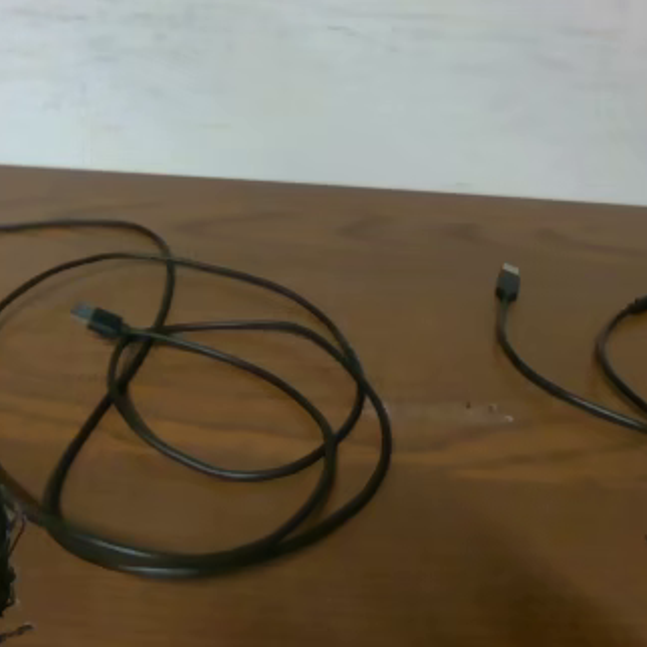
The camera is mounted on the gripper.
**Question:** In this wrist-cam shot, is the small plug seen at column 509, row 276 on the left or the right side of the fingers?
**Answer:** Right

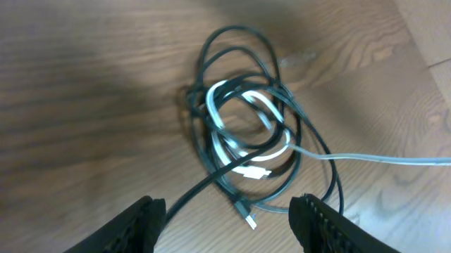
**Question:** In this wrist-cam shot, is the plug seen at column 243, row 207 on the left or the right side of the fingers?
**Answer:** Right

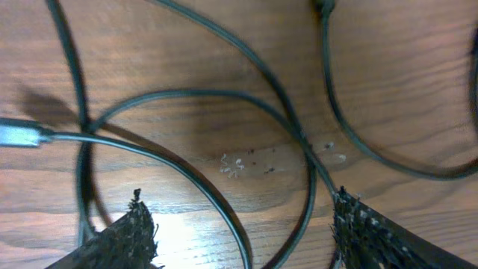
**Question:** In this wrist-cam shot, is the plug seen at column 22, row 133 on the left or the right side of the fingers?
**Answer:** Left

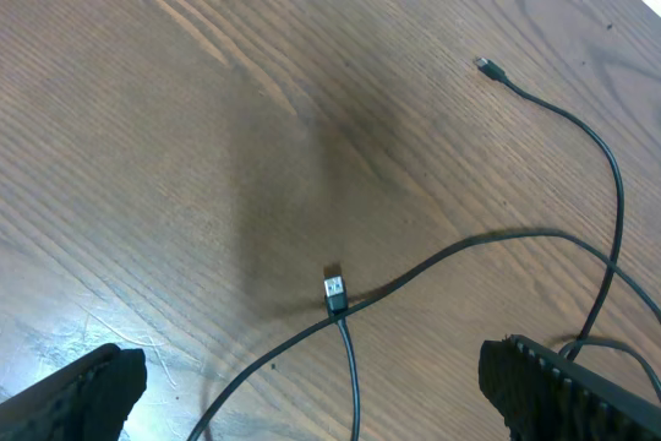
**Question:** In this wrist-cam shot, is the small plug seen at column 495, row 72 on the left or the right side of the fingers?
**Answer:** Right

